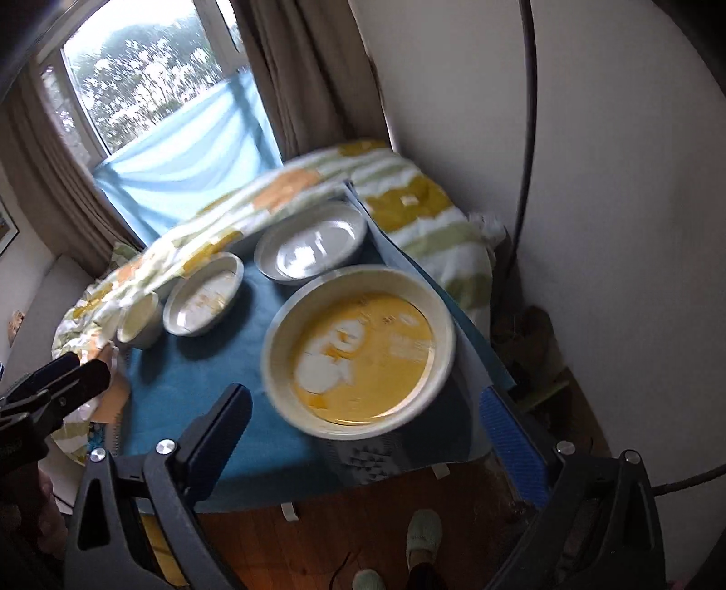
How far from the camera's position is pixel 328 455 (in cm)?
22.6

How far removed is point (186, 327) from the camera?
0.37 meters

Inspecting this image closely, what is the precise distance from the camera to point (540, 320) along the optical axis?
60.9 cm

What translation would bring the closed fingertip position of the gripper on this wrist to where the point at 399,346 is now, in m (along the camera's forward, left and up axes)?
(0.128, -0.032, 0.001)

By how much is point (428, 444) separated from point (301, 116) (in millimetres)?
1301

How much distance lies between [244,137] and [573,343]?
5.131ft

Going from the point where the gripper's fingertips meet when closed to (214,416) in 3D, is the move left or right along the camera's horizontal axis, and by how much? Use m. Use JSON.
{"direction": "left", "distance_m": 0.050}

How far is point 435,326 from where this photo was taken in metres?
0.25

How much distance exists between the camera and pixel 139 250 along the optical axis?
4.047 ft

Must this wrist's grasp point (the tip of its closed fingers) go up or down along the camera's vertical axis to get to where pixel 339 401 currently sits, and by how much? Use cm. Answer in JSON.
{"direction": "down", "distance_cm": 4.6}

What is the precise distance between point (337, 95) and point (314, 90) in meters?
0.11

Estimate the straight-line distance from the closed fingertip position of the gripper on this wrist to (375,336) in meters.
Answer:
0.14

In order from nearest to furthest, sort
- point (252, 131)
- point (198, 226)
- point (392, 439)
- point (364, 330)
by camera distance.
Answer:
point (392, 439), point (364, 330), point (198, 226), point (252, 131)

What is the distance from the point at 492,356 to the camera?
8.98 inches

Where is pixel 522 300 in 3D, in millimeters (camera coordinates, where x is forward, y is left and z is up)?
(697, -453, 23)

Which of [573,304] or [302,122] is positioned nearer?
[573,304]

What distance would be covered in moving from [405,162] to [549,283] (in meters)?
0.58

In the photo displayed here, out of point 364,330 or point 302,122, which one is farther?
point 302,122

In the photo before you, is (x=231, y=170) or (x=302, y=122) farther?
(x=231, y=170)

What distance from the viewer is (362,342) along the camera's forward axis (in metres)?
0.27

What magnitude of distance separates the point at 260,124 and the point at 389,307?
1.32 m

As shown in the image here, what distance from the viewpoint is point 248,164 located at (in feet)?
4.01

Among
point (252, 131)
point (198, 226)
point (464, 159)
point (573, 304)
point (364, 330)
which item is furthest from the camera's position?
point (252, 131)

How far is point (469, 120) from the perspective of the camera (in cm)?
53.3

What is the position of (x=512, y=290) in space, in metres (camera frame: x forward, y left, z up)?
(0.736, -0.439, 0.053)

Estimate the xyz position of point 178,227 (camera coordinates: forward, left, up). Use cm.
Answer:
(98.8, 80.6, 35.5)

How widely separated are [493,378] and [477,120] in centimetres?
60.2
